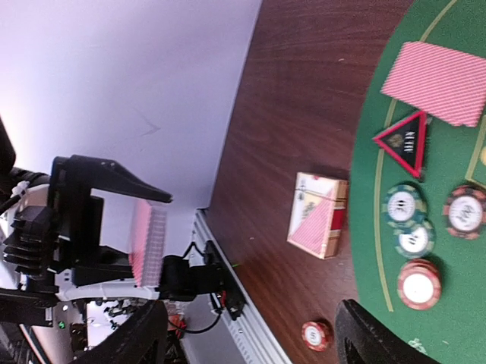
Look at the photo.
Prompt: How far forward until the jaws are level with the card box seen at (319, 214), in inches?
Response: 7.1 in

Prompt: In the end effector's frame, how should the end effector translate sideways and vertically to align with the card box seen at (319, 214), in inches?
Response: right: 3.1 in, down: 2.4 in

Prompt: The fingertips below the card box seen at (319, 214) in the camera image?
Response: yes

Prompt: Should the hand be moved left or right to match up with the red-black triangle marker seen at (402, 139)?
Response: right

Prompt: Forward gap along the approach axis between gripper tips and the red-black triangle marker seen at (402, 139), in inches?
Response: 5.4 in

